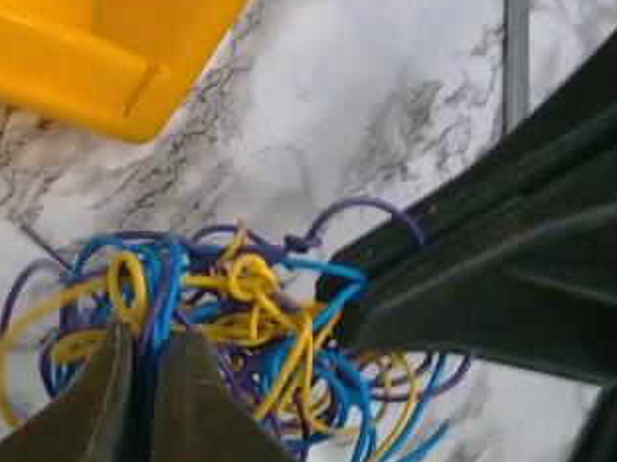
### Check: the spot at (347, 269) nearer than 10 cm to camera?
no

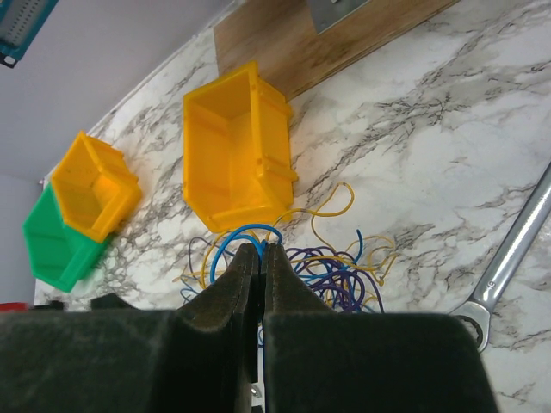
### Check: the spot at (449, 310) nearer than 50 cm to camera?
yes

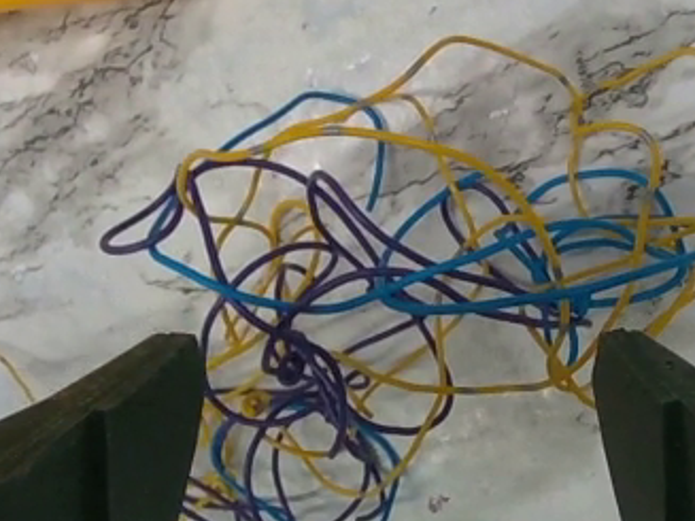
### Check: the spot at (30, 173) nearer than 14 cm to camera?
no

